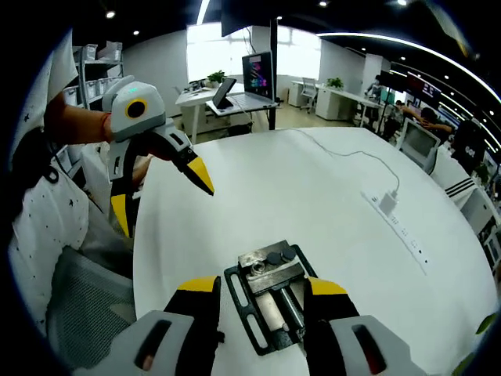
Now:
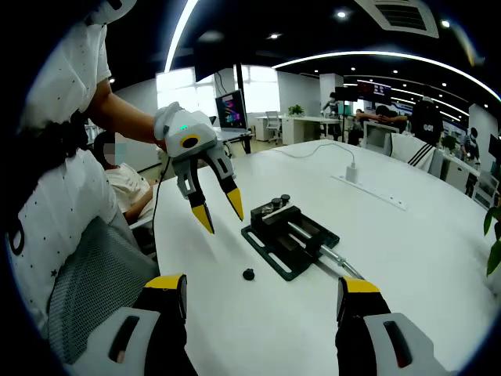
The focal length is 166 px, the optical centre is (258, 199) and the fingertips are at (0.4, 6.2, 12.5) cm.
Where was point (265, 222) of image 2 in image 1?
[251, 285]
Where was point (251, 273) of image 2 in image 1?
[222, 334]
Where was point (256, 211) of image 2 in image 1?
[244, 262]
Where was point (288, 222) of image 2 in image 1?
[281, 290]
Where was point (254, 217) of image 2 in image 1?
[240, 268]
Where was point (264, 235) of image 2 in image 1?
[249, 292]
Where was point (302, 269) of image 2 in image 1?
[280, 346]
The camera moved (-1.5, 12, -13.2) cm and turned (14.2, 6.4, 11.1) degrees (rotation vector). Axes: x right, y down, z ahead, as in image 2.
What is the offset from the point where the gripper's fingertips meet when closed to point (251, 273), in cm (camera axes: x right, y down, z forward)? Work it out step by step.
Match in image 1: (222, 334)
Lens distortion: too large to triangulate
Estimated depth ~ 23.7 cm
Right of the camera ~ -1.0 cm
Down from the camera ~ 11.4 cm
From the fingertips = (right, down, depth) - fingertips = (-1.0, 11.4, 23.7) - (0.4, 6.2, 12.5) = (-1.4, 5.2, 11.2) cm
Between the fingers? no
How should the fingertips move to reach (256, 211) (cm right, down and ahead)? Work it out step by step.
Match in image 1: (244, 262)
Lens distortion: small
With the camera's turn undone = (244, 262) rotated by (-14.2, -6.4, -11.1) degrees = (241, 320)
Parallax in y = 320 - 211 = 109 px
Pixels from centre = 320 - 199 = 121 px
Depth = (focal length * move down - pixels from centre * move ahead) / parallax = (166 * 12 - 121 * (-13.2)) / 109 = (1992 - (-1597.2)) / 109 = 3589.2 / 109 = 32.9 cm
Right of the camera ~ -0.3 cm
Down from the camera ~ 2.5 cm
From the fingertips = (right, down, depth) - fingertips = (-0.3, 2.5, 32.9) - (0.4, 6.2, 12.5) = (-0.7, -3.7, 20.4) cm
Between the fingers? no
